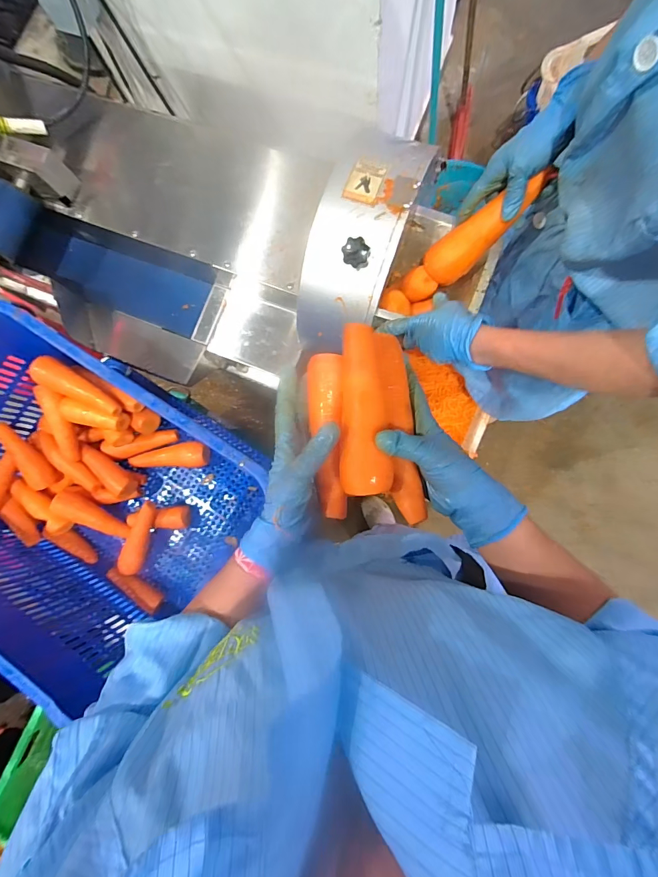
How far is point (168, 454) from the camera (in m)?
0.77
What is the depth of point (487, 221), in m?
0.51
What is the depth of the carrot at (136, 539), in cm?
78.4
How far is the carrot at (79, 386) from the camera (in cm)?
69.9
